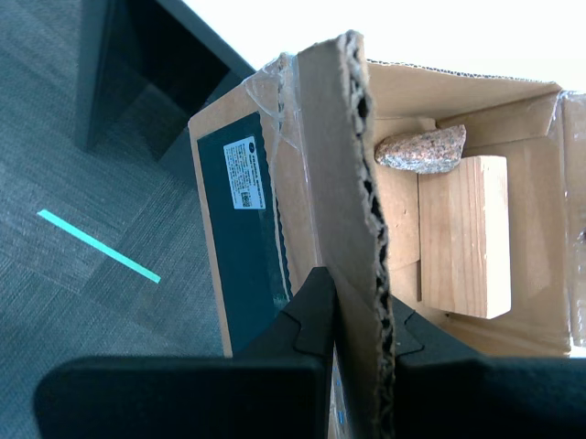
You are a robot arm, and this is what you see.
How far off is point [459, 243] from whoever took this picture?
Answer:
about 28.2 cm
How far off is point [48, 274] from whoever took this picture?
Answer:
about 79.7 cm
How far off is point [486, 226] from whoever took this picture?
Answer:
about 26.5 cm
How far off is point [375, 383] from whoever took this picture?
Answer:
about 6.8 cm
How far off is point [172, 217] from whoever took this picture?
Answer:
about 94.1 cm
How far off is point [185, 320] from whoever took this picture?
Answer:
about 96.1 cm
